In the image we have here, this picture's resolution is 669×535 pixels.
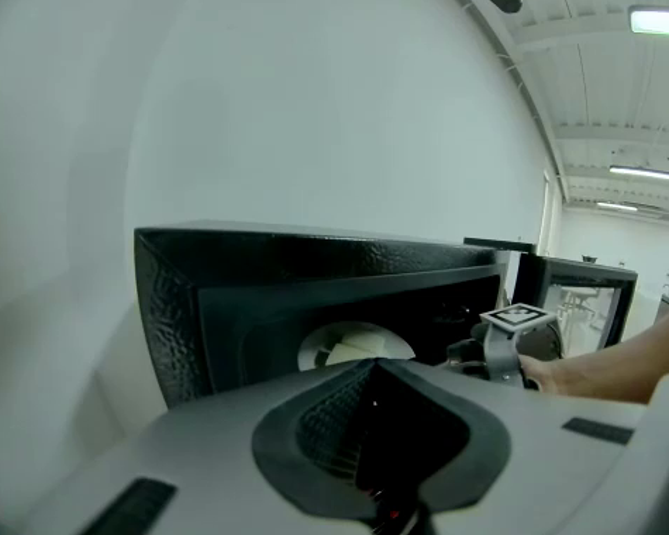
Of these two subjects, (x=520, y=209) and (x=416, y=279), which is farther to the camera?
(x=520, y=209)

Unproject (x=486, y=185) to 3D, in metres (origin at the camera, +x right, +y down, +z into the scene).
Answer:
(0.995, -0.554, 1.123)

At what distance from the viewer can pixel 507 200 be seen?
53.50 inches

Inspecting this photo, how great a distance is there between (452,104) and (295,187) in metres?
0.980

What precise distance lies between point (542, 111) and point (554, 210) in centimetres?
215.8

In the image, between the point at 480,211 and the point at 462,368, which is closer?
the point at 462,368

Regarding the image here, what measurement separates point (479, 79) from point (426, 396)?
5.874 feet

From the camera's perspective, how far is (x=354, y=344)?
27.5 centimetres

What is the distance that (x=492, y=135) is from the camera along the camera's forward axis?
1.076 meters

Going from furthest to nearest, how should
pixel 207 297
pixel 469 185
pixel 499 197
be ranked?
pixel 499 197
pixel 469 185
pixel 207 297

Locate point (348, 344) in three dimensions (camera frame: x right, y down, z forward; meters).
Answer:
(0.017, 0.102, 0.276)

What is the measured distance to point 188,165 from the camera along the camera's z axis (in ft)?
1.441

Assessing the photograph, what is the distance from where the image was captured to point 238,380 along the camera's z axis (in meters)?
0.103

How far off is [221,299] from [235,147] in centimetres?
54.8

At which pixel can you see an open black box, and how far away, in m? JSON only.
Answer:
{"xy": [207, 297], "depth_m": 0.081}

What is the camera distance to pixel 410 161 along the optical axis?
768 millimetres

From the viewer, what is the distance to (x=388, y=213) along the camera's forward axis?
769 mm

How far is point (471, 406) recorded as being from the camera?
0.170 ft
